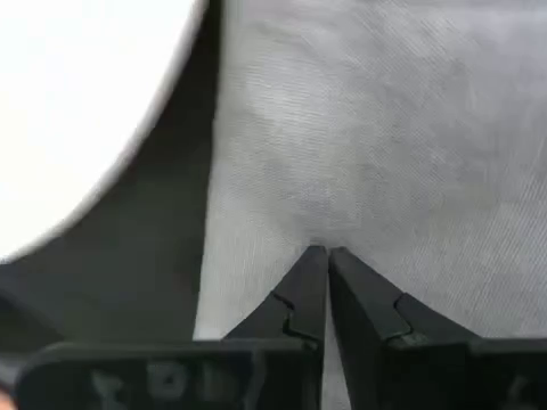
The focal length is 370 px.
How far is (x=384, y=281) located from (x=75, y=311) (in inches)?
4.88

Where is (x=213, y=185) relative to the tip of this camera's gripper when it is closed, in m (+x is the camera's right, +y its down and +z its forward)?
(-0.036, -0.024, 0.007)

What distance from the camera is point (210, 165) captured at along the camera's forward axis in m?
0.12

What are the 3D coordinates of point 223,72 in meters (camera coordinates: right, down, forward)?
(-0.014, -0.037, 0.105)

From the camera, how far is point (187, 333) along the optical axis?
13.5cm

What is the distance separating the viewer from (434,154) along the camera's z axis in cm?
9.5

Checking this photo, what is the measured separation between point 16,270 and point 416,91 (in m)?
0.16

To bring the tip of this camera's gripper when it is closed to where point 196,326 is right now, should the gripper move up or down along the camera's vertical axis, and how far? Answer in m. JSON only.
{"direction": "down", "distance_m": 0.025}

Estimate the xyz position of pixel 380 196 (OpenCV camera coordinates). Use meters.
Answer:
(0.030, -0.002, 0.102)

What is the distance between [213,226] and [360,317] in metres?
0.06

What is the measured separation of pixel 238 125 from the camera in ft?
0.35

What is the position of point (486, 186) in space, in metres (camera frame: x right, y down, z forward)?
(0.056, -0.005, 0.093)

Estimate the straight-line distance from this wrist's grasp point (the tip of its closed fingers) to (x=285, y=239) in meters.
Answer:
0.02

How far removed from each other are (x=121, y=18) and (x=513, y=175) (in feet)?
0.36

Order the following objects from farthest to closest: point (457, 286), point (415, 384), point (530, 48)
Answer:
1. point (457, 286)
2. point (530, 48)
3. point (415, 384)

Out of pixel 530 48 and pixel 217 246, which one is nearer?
pixel 530 48

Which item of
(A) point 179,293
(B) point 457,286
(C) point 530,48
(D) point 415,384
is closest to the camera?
(D) point 415,384

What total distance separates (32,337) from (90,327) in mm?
30

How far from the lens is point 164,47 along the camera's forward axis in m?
0.10

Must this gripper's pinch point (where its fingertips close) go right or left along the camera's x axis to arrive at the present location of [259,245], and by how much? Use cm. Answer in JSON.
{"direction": "left", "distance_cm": 2.2}

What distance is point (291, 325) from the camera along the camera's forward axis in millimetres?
63

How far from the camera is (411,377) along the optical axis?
0.167ft

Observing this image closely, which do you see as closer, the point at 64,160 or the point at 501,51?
the point at 501,51

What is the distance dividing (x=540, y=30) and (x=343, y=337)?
0.08 m

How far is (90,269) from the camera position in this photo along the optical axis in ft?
0.46

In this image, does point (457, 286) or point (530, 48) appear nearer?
point (530, 48)

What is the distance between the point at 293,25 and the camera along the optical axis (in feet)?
0.31
